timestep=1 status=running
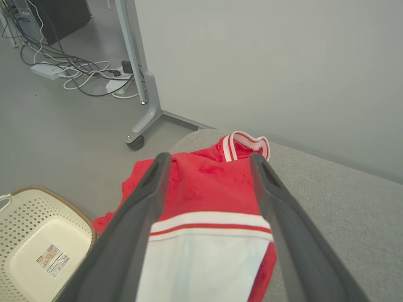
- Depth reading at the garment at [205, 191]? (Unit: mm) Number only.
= 184
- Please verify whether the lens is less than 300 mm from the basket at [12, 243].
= No.
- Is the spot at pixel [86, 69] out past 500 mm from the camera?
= Yes.
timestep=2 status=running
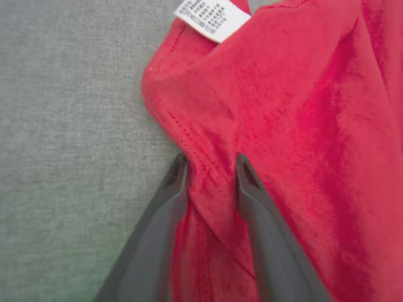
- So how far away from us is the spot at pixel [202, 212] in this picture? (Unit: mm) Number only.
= 94
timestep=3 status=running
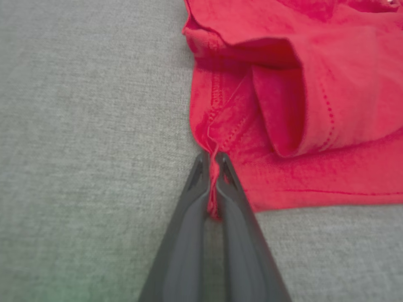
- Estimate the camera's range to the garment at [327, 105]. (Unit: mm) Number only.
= 80
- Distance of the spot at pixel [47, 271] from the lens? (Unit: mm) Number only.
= 74
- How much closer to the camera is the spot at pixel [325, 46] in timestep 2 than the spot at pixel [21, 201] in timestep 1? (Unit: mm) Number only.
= 458
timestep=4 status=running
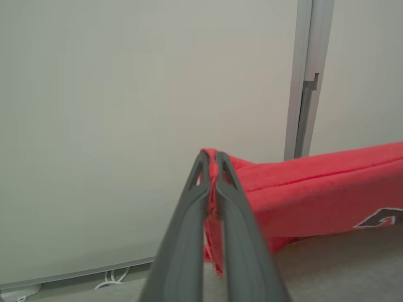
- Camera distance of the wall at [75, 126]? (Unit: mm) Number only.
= 388
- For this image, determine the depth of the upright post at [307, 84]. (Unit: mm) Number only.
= 386
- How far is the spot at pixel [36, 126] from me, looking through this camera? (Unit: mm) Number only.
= 382
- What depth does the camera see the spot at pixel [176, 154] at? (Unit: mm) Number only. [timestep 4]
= 432
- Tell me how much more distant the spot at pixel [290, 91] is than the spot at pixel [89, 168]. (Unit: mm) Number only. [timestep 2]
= 31
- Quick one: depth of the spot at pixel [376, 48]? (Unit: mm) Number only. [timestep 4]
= 359
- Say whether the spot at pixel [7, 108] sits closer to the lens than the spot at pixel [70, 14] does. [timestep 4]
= No.
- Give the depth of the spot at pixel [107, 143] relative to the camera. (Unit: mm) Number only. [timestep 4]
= 409
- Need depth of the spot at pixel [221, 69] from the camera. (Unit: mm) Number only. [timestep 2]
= 105
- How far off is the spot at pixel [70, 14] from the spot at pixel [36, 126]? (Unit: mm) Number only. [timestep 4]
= 202
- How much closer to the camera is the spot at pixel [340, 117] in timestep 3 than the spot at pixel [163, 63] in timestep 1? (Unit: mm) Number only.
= 633
